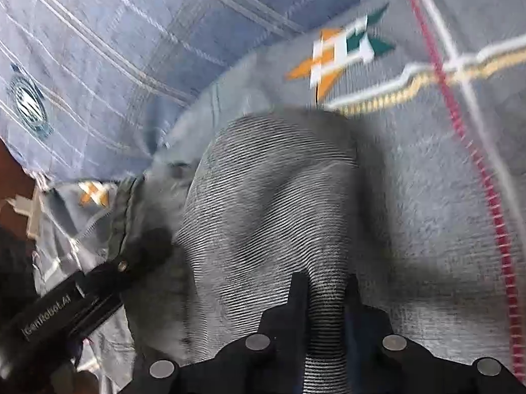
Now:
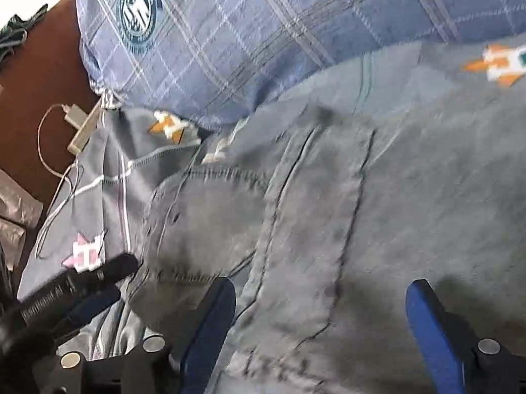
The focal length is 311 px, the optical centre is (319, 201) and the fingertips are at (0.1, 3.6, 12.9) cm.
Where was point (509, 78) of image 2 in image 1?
[329, 79]
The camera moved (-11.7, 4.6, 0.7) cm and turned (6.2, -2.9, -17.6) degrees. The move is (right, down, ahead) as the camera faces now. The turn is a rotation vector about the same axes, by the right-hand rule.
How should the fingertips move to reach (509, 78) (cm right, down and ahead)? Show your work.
Match in image 1: (329, 79)
Lens distortion: too large to triangulate
Depth by eye ≈ 20.3 cm
Right of the camera ≈ 15.4 cm
Down from the camera ≈ -9.9 cm
From the fingertips = (right, down, depth) - fingertips = (15.4, -9.9, 20.3) - (0.1, 3.6, 12.9) = (15.3, -13.5, 7.4) cm
Between the fingers? no
